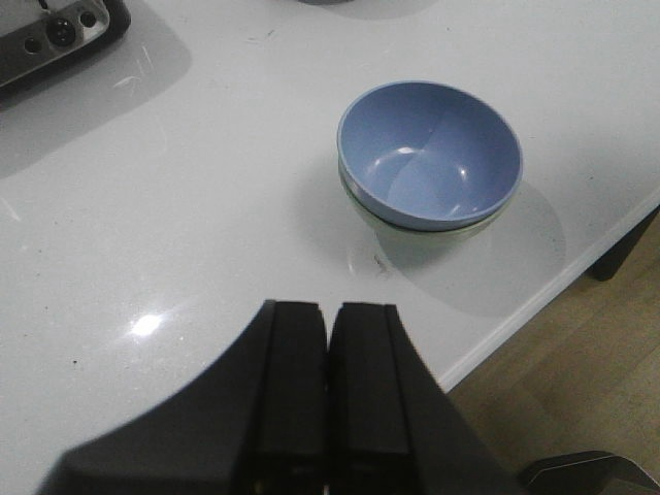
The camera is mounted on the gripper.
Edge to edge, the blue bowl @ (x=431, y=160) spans 12.9 centimetres.
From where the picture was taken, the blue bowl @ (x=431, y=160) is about 41.6 centimetres away.
